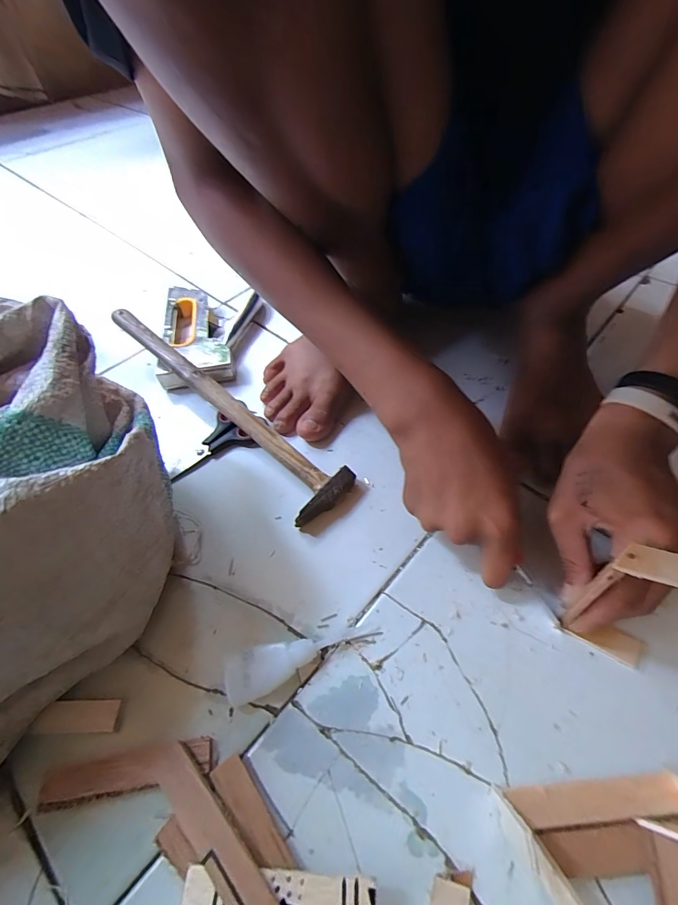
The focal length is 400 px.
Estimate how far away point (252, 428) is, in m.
0.377
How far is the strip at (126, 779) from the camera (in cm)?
24.4
